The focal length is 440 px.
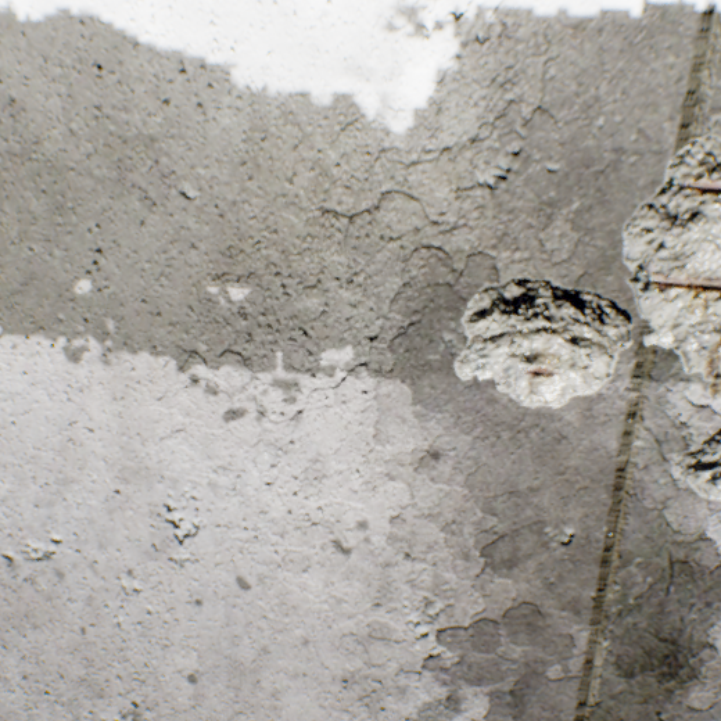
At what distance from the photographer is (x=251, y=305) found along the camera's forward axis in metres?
0.63

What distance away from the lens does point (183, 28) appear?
0.58m

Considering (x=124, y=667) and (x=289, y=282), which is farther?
(x=124, y=667)

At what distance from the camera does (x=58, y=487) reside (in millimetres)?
671

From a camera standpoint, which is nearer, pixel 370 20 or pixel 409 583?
pixel 370 20

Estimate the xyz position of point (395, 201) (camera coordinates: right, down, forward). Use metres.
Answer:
(0.05, -0.21, 0.61)

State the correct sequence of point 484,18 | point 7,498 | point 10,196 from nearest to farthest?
point 484,18 < point 10,196 < point 7,498

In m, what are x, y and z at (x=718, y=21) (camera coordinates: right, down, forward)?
(0.42, -0.40, 0.57)

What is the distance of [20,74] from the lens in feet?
1.94

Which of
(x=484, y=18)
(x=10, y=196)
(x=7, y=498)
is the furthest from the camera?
(x=7, y=498)

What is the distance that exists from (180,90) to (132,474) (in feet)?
1.81

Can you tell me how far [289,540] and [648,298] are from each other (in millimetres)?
617

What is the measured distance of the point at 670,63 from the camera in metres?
0.58

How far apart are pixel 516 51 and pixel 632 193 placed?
0.76 feet

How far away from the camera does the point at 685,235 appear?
609 millimetres

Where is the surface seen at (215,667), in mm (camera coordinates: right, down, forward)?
(-243, 514, 703)

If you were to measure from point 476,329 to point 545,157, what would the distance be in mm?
232

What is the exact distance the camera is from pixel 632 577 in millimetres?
672

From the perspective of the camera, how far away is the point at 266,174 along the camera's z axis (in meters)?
0.61

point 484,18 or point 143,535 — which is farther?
point 143,535

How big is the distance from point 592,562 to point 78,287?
0.86 m

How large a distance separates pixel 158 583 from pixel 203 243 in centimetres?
54

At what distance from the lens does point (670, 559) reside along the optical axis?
67cm
